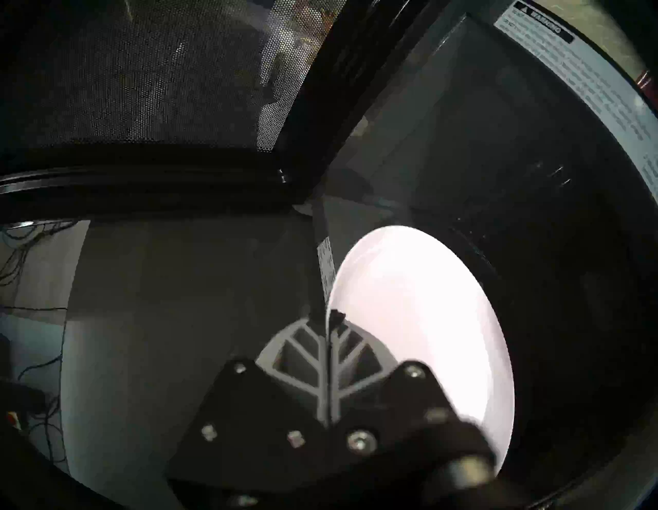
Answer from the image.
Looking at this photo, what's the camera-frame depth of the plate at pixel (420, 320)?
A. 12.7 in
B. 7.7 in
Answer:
B. 7.7 in
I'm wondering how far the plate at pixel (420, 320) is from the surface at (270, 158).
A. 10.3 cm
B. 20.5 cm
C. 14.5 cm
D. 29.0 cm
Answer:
B. 20.5 cm
